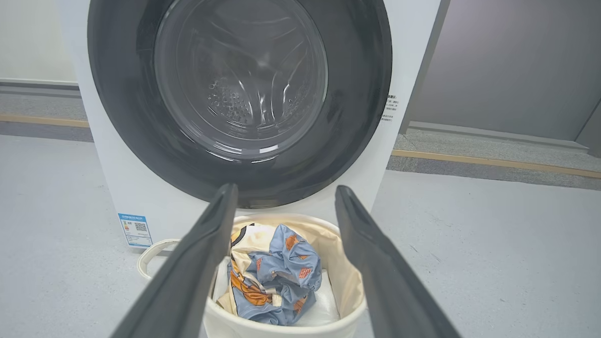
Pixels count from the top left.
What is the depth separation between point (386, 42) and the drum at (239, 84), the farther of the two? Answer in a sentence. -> The gap is 10.0 centimetres.
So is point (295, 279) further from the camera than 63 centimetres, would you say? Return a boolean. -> False
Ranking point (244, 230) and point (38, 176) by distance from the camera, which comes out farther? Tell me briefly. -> Farther: point (38, 176)
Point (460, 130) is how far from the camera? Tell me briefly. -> Somewhere near 153.6 centimetres.
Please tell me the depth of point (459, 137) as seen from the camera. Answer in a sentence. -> Point (459, 137) sits about 145.3 centimetres away.
